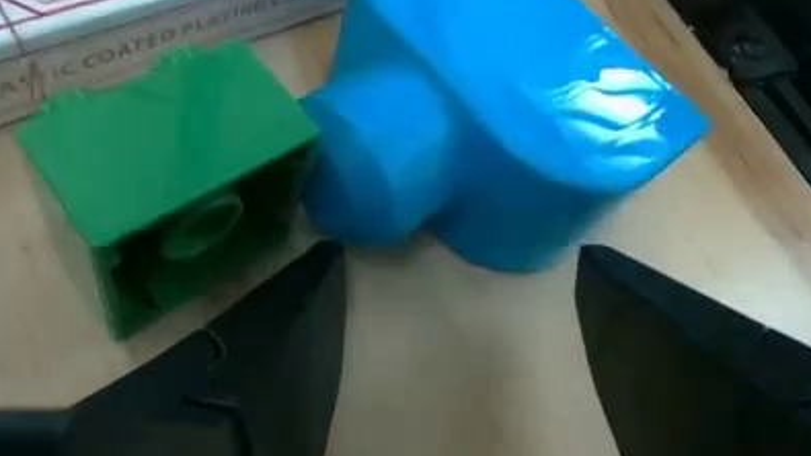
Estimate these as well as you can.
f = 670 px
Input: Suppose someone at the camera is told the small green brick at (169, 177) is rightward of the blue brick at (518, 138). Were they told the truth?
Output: no
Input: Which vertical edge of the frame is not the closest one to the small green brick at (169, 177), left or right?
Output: right
